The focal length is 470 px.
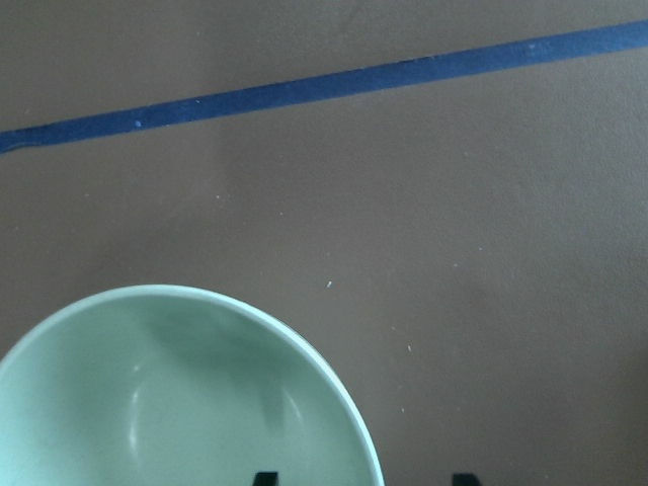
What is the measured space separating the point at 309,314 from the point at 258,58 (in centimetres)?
10.9

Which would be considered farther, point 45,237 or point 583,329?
point 45,237

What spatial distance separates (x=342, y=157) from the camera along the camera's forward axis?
191mm

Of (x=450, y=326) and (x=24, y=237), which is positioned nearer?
(x=450, y=326)

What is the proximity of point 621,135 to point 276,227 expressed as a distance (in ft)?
0.453

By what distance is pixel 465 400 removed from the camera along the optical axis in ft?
0.599

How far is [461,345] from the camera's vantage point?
0.602 ft

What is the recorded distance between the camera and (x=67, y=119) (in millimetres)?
206

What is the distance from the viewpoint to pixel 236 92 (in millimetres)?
197

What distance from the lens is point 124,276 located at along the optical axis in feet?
0.659

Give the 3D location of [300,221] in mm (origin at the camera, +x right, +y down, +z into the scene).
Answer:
(-10, -8, 192)

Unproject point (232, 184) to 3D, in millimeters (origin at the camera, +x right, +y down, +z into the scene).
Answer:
(-39, -24, 196)

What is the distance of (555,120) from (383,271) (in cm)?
8.9

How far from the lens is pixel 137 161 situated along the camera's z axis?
0.661 ft

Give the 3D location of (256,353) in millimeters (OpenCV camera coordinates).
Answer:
(-27, 44, 184)

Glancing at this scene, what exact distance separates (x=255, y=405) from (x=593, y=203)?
153 millimetres

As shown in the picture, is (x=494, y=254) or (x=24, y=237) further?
(x=24, y=237)

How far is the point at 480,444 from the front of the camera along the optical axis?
182 mm

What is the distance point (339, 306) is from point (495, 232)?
0.223 ft

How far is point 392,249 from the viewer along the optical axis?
187 mm

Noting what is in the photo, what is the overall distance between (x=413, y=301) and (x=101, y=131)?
152 millimetres
